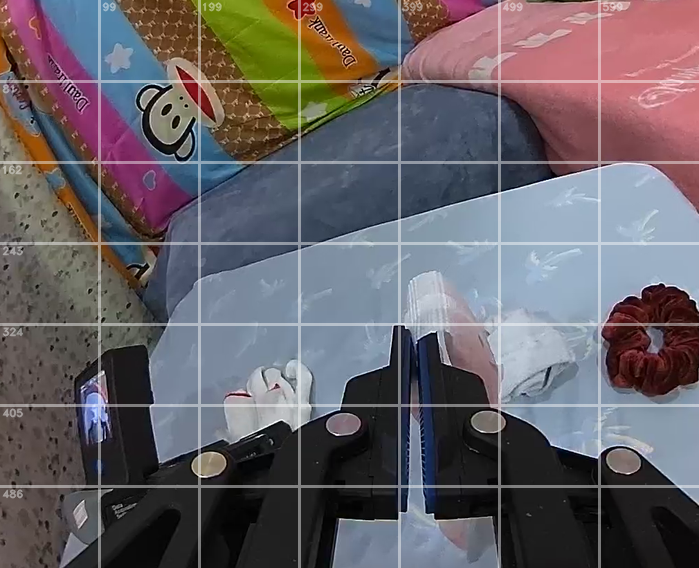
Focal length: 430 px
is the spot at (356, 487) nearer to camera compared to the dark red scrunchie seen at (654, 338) yes
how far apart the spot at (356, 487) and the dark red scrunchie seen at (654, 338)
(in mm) 271
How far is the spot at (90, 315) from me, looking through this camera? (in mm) 825
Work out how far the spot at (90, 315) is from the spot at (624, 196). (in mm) 984
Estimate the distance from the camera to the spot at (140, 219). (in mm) 933
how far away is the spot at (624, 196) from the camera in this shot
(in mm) 358
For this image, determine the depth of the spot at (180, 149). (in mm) 884
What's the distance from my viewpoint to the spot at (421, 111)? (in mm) 798
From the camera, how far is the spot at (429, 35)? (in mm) 949
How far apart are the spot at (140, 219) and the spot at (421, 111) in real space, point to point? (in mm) 688
